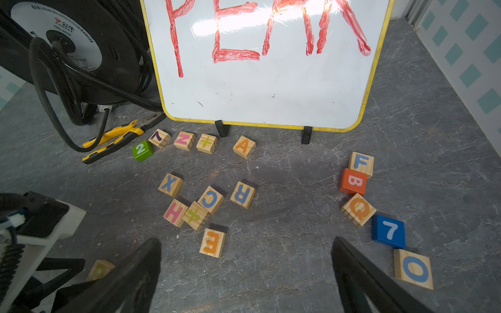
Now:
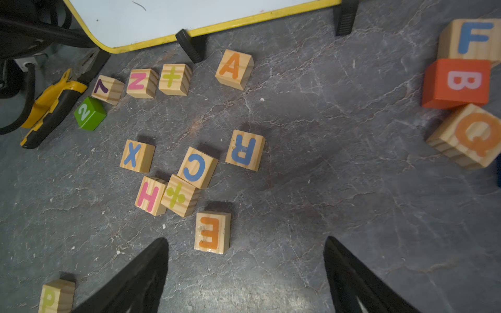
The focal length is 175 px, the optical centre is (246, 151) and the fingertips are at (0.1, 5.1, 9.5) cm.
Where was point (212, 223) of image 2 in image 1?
[214, 236]
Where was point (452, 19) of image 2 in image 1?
[356, 150]
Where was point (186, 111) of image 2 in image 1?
[209, 163]
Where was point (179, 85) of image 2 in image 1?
[210, 148]
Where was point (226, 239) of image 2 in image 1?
[221, 249]
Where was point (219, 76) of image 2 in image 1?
[235, 149]
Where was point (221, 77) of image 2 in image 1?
[236, 150]
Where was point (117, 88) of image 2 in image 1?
[167, 139]
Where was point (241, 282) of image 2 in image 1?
[225, 282]
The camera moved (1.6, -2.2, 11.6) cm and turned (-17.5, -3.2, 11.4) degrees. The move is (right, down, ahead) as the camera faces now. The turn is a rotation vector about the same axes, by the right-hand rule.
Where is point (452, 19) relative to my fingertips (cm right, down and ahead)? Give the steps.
Same point in image 1: (356, 150)
Lens distortion: small
Without the rotation = (356, 150) rotated by (17.5, 3.2, -11.4) degrees = (371, 68)
Disparity in x = 371 - 452 = -81 px
Pixels from centre = 371 - 246 = 125 px
Depth = (focal length × move right - pixels from centre × move ahead) / disparity = (175 × 1.6 - 125 × 11.6) / (-81) = (280 - 1450) / (-81) = -1170 / (-81) = 14.4 cm
Right of the camera ≈ 17.1 cm
Down from the camera ≈ -10.1 cm
From the fingertips = (right, down, depth) - fingertips = (17.1, -10.1, 14.4) - (0.1, 5.1, 9.5) = (17.0, -15.2, 4.9) cm
Between the fingers? no
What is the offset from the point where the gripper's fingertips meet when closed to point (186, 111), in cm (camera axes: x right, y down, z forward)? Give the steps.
Same point in image 1: (209, 163)
Lens distortion: small
Without the rotation = (209, 163) rotated by (17.5, 3.2, -11.4) degrees = (216, 116)
Disparity in x = 216 - 186 = 30 px
Pixels from centre = 216 - 246 = -30 px
Depth = (focal length × move right - pixels from centre × move ahead) / disparity = (175 × 1.6 - (-30) × 11.6) / 30 = (280 - (-348)) / 30 = 628 / 30 = 20.9 cm
Right of the camera ≈ -7.1 cm
Down from the camera ≈ -4.4 cm
From the fingertips = (right, down, depth) - fingertips = (-7.1, -4.4, 20.9) - (0.1, 5.1, 9.5) = (-7.2, -9.5, 11.4) cm
Between the fingers? no
